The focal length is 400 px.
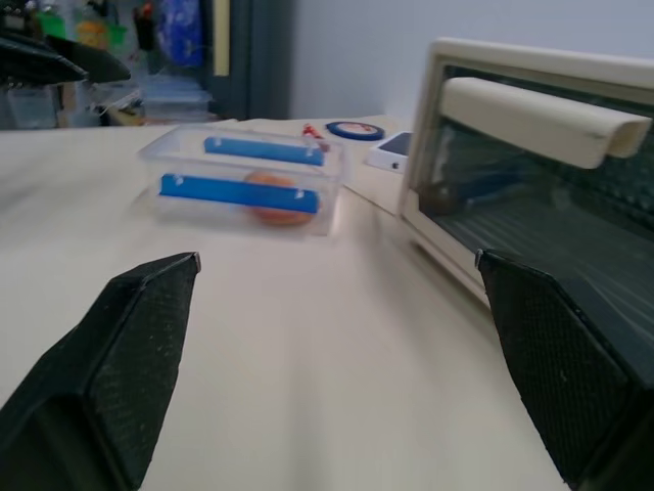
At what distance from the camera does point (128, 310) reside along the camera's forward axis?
0.07 m

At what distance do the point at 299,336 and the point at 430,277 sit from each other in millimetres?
141

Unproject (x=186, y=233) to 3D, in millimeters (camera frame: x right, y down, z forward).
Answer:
(-130, -8, 385)

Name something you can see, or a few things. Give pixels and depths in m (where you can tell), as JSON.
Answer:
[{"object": "oven door", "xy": [542, 206]}, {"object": "container", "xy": [243, 184], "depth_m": 0.374}]

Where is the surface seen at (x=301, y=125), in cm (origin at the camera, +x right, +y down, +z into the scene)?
(-4.1, -23.3, 80.6)

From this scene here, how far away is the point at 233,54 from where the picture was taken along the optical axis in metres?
1.11

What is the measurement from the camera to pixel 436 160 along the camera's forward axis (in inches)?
14.53

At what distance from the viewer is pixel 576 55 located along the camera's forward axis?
0.23 meters

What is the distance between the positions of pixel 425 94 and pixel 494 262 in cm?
29.2

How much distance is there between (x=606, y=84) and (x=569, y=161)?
5.9cm

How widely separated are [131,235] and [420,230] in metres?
0.27

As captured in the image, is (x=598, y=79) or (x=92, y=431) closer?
(x=92, y=431)

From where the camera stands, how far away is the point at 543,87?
10.12 inches

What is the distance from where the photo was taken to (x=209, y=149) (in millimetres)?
488

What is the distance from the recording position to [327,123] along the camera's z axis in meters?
0.79

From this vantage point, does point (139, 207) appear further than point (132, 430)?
Yes

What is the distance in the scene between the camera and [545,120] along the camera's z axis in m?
0.21

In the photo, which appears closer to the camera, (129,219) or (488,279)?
(488,279)
